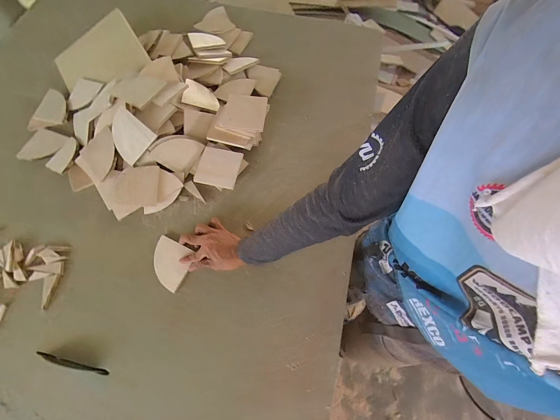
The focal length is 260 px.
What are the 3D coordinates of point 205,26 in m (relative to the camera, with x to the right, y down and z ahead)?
(-0.239, -0.590, 0.832)

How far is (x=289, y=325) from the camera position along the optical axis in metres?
0.56

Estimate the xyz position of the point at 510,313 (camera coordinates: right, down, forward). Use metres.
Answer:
(0.232, 0.104, 0.260)

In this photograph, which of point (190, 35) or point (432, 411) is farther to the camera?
point (432, 411)

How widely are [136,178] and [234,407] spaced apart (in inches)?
20.81

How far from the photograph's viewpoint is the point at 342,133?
0.69m

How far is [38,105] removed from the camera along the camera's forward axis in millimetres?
717

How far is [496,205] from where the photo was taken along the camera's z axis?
0.20 meters

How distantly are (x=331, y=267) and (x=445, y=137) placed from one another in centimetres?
40.9

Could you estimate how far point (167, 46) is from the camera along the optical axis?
2.523 feet

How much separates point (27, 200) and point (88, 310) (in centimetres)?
33.0

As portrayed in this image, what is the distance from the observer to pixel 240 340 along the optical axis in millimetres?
540

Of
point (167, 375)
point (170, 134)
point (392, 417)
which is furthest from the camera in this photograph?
point (392, 417)

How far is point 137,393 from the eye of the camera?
499 mm

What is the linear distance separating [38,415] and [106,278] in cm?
25.7

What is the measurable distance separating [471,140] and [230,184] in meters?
0.50

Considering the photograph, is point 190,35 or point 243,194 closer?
point 243,194

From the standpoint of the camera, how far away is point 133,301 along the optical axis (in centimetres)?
57.0

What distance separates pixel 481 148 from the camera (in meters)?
0.22

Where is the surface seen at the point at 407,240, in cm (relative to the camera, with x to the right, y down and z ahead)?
(17.0, 4.0, 34.5)

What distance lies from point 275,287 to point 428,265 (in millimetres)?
336

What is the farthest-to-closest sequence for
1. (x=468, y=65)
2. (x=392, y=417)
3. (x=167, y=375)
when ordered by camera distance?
(x=392, y=417), (x=167, y=375), (x=468, y=65)

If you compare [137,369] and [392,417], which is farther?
[392,417]
